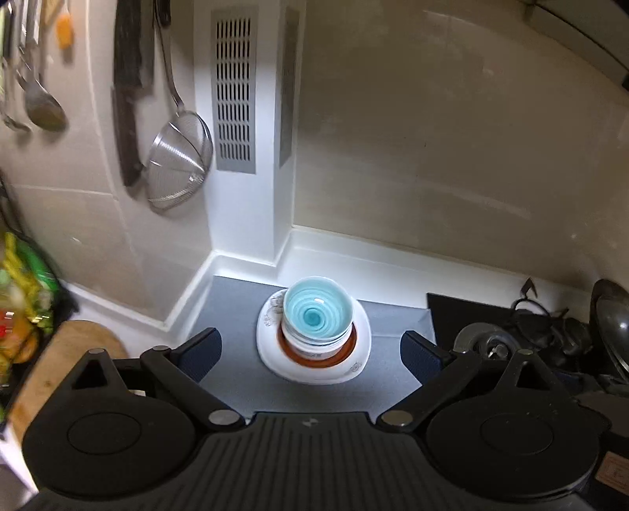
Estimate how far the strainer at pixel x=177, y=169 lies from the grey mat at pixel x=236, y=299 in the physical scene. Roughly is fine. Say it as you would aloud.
Thirty-two centimetres
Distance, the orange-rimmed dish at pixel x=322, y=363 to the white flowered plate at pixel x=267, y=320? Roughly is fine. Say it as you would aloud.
Thirteen centimetres
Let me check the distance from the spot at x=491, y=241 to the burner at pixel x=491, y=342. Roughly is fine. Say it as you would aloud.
Twenty-seven centimetres
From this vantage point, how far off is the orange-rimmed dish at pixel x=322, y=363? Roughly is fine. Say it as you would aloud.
Fifty-one centimetres
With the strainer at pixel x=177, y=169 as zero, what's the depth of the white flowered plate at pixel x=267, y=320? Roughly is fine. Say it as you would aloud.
Eighteen centimetres
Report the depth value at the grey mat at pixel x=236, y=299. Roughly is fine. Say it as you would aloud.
Sixty-two centimetres
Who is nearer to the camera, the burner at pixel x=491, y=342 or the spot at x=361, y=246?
The burner at pixel x=491, y=342
